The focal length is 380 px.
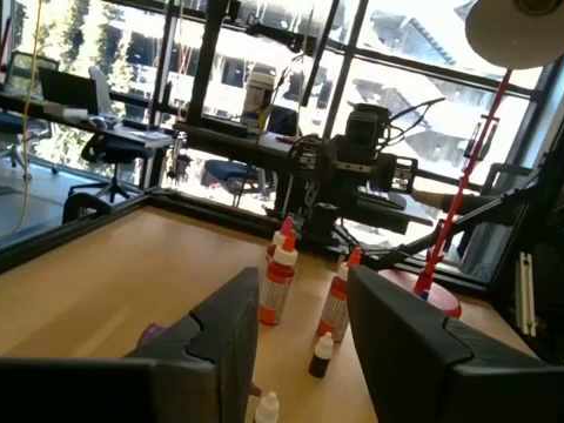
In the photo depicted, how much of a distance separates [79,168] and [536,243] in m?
3.650

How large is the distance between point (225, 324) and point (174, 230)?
2.179ft

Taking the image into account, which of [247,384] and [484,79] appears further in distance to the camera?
[484,79]

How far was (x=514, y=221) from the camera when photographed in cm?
75.5

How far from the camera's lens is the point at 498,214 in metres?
0.734

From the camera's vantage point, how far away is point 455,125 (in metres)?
2.718

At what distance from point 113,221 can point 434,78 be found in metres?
2.554

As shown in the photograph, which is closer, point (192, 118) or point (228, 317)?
point (228, 317)

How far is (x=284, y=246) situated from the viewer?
456 millimetres

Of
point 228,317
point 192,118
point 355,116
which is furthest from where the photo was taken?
point 192,118

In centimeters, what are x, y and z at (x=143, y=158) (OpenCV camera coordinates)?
(-84.2, -32.4, 226.9)

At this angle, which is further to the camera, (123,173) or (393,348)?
(123,173)

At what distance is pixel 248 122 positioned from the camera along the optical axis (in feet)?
4.631

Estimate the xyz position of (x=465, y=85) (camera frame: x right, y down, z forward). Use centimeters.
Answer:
(123.3, -85.0, 263.5)

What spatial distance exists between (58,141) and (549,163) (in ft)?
12.334

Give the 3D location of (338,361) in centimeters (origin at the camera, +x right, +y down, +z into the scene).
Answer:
(6.5, 17.3, 44.1)

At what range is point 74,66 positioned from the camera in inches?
125.04

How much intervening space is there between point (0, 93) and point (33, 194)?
3.937 feet

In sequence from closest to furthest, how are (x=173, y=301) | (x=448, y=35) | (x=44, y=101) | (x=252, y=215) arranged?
(x=173, y=301)
(x=252, y=215)
(x=44, y=101)
(x=448, y=35)

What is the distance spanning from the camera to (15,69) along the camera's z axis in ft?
10.575

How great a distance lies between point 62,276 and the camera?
1.484 feet

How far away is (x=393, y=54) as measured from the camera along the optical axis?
8.600 ft

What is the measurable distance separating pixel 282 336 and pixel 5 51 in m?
4.043
